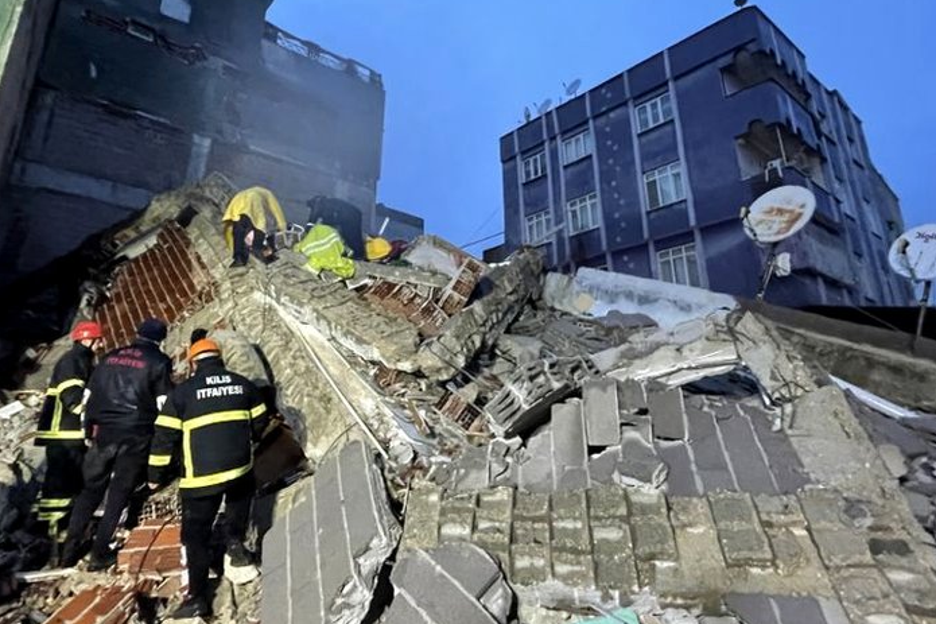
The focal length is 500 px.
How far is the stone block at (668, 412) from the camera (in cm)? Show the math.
Edges: (663, 385), (669, 440)
True span: about 38.8 cm
Apparent span = sqrt((669 - 663)^2 + (440 - 385)^2) = 55 px
Depth = focal length * true span / apparent span = 500 * 38.8 / 55 = 352.7 cm
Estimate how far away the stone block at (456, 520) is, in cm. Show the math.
Edges: (461, 494), (461, 540)
True span: about 27.2 cm
Apparent span = 540 - 494 = 46 px
Depth = focal length * true span / apparent span = 500 * 27.2 / 46 = 295.7 cm
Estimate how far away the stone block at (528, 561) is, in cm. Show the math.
Edges: (509, 567), (551, 567)
True span: about 22.3 cm
Apparent span = 551 - 509 = 42 px
Depth = focal length * true span / apparent span = 500 * 22.3 / 42 = 265.5 cm
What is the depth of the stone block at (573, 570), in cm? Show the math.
Edges: (552, 569), (593, 569)
True span: about 21.5 cm
Apparent span = 593 - 552 = 41 px
Depth = focal length * true span / apparent span = 500 * 21.5 / 41 = 262.2 cm
